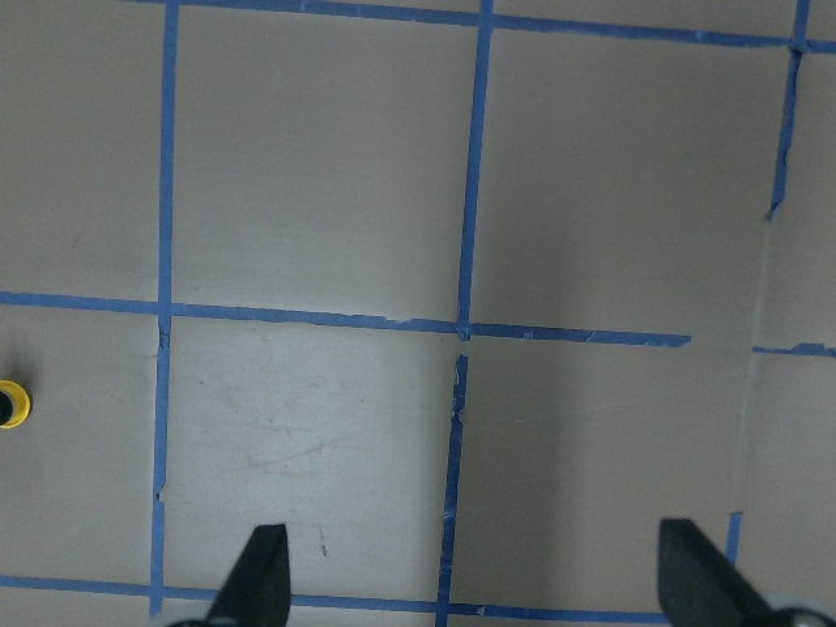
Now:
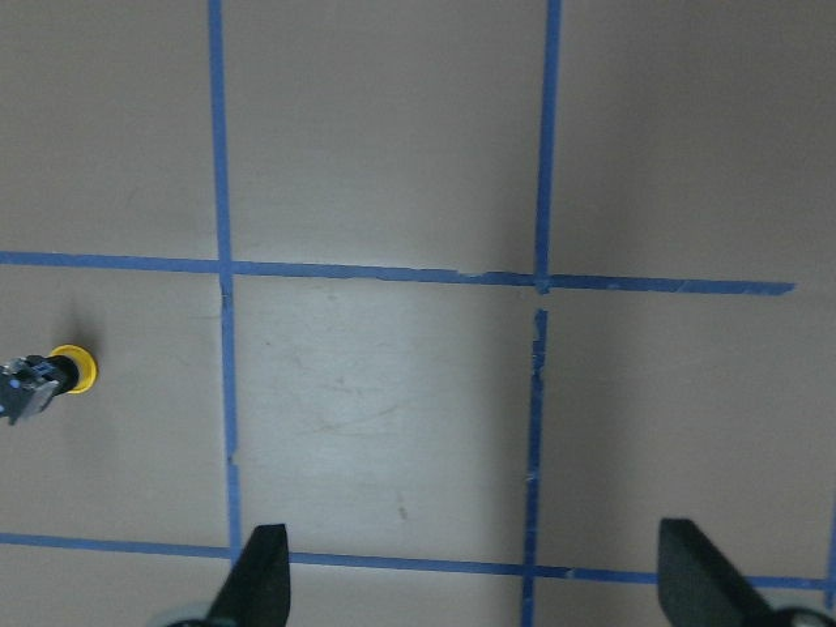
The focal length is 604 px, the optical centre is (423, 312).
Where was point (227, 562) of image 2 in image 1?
[145, 598]
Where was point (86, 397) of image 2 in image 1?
[18, 431]
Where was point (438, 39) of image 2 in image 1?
[371, 109]
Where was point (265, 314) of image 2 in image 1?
[200, 353]
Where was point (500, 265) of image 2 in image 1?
[426, 313]
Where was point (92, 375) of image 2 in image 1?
[25, 410]
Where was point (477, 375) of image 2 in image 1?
[401, 417]
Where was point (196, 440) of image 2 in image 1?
[125, 476]
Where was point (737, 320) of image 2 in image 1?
[639, 370]
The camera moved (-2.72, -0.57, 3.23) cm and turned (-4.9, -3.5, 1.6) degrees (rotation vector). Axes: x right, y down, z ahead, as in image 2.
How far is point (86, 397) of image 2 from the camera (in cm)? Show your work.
Match in image 1: (18, 431)
Lens distortion: small
With the camera's turn undone = (18, 431) rotated by (4.9, 3.5, -1.6) degrees = (77, 385)
Parallax in y = 385 - 397 = -12 px
Pixels from centre = 385 - 312 = 73 px
Depth = (focal length * move down - pixels from centre * move ahead) / parallax = (604 * (-0.57) - 73 * 3.23) / (-12) = (-344.28 - 235.79) / (-12) = -580.07 / (-12) = 48.3 cm
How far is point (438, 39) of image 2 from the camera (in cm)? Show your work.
Match in image 1: (371, 109)
Lens distortion: small
With the camera's turn undone = (371, 109) rotated by (4.9, 3.5, -1.6) degrees = (400, 52)
Parallax in x = 400 - 438 = -38 px
Pixels from centre = 400 - 423 = -23 px
Depth = (focal length * move right - pixels from centre * move ahead) / parallax = (604 * (-2.72) - (-23) * 3.23) / (-38) = (-1642.88 - (-74.29)) / (-38) = -1568.59 / (-38) = 41.3 cm
